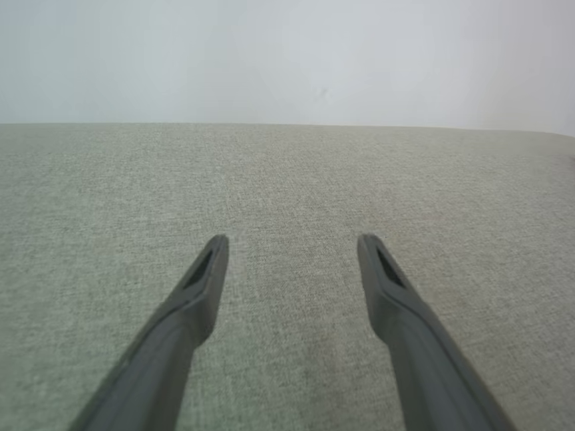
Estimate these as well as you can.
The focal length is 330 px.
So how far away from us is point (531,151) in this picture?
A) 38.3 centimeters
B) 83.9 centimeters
A)
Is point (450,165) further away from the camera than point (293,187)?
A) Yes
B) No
A)
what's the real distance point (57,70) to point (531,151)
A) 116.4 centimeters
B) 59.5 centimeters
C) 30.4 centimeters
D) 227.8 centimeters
B)
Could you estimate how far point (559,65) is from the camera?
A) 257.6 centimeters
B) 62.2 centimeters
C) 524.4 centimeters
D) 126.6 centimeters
B)
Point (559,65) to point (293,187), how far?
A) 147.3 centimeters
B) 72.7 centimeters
B)
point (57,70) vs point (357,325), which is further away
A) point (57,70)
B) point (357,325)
A)
